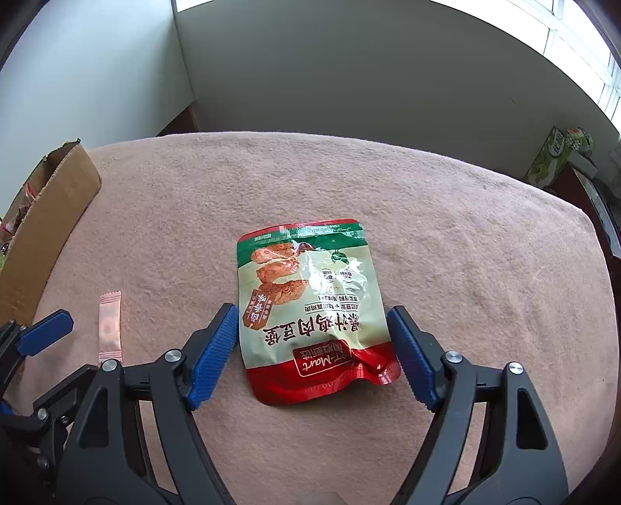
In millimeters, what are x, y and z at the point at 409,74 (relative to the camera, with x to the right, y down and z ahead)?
(234, -410, 428)

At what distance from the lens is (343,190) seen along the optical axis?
16.3 centimetres

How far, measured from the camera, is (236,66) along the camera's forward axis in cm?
47.9

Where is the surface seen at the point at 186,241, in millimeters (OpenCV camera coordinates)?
(-82, -3, 143)

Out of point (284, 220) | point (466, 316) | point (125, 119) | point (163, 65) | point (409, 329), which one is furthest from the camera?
point (163, 65)

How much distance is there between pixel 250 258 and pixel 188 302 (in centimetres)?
4.5

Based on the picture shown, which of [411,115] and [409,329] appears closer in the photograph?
[409,329]

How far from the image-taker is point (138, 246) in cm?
14.1

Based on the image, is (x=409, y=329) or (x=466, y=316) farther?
(x=466, y=316)

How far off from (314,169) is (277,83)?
507 mm

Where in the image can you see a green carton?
[555, 159]

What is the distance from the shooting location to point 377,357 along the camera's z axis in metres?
0.10

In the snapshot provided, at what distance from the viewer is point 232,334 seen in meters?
0.10

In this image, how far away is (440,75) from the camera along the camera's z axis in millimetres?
403

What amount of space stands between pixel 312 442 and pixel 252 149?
0.697 feet

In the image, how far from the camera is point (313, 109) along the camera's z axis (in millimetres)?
569

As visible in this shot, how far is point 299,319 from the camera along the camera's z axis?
0.11 metres

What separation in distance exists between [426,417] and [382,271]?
85mm
